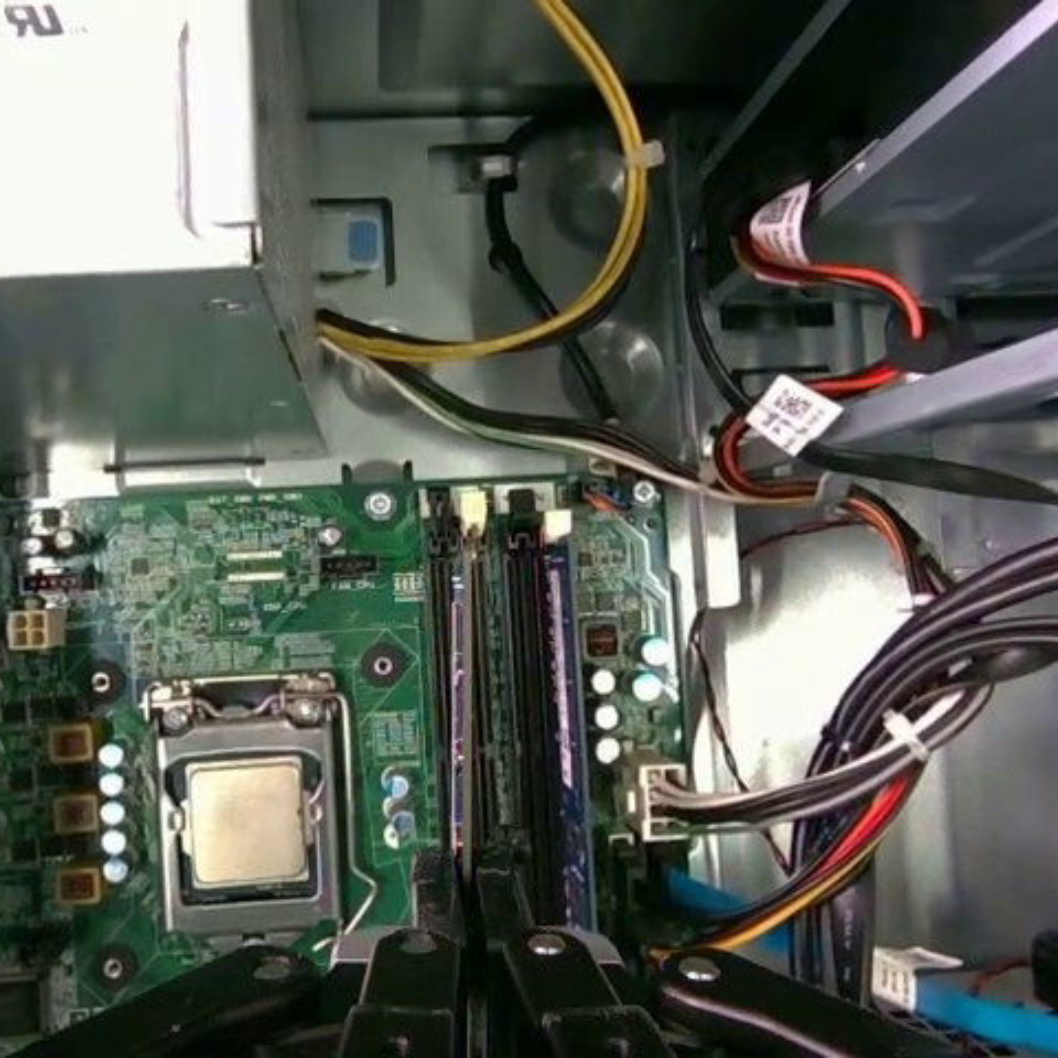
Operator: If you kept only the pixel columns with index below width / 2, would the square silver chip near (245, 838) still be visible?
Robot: yes
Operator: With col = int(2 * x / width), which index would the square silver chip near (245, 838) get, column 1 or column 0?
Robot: column 0
